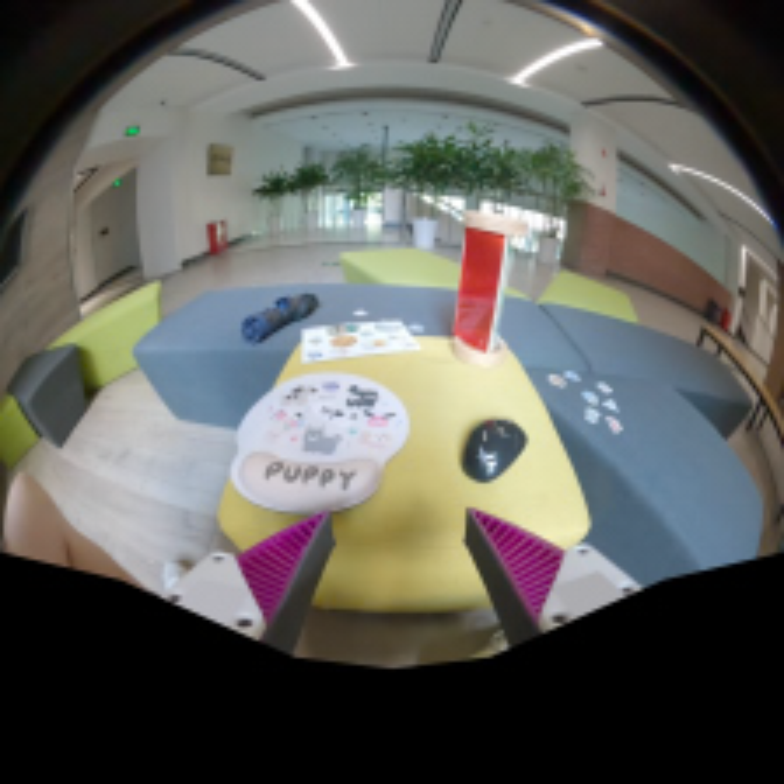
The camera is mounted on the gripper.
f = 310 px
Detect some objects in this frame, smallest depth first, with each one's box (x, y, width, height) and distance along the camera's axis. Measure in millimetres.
- black computer mouse: [462, 420, 66, 63]; 318 mm
- lime green bench: [539, 273, 98, 49]; 1200 mm
- lime green bench: [340, 248, 122, 42]; 1229 mm
- green potted plant: [528, 144, 64, 118]; 2877 mm
- green potted plant: [455, 122, 42, 88]; 2902 mm
- green potted plant: [392, 133, 70, 115]; 3010 mm
- red fire extinguisher box: [206, 220, 22, 36]; 4120 mm
- green potted plant: [329, 144, 56, 84]; 4974 mm
- green potted plant: [290, 164, 39, 64]; 4981 mm
- green potted plant: [252, 168, 38, 66]; 4986 mm

